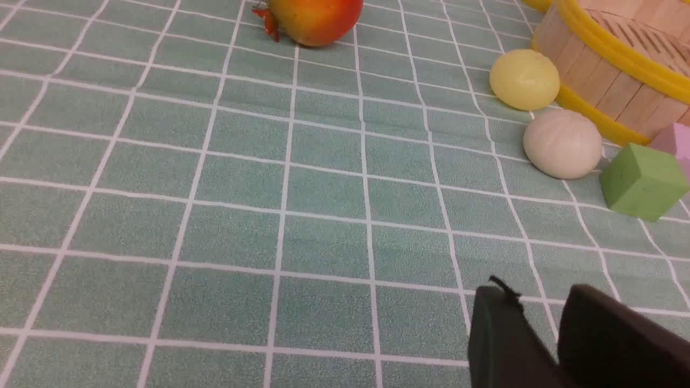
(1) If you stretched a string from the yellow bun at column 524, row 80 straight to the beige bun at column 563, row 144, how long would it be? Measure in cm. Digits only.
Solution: 7.1
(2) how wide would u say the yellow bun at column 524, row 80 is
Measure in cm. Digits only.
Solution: 5.4
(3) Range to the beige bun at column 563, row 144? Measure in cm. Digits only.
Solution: 32.1
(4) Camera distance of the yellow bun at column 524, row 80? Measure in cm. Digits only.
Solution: 36.7
